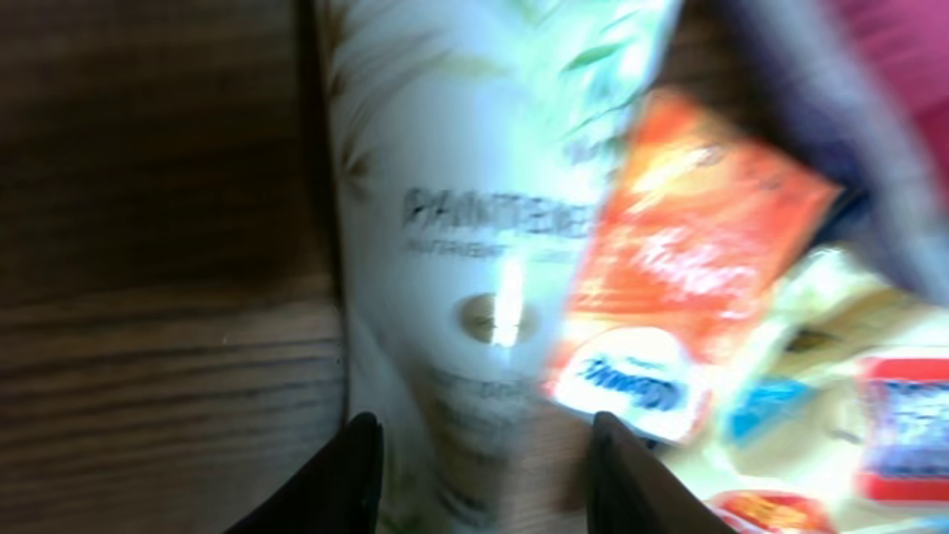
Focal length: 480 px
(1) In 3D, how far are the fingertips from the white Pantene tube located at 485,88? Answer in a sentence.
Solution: Right now, the white Pantene tube located at 485,88 is 0.065m from the gripper tips.
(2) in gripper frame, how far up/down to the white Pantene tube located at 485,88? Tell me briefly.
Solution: Move 0.064m up.
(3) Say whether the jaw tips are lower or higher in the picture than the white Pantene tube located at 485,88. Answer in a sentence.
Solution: The jaw tips are lower in the picture.
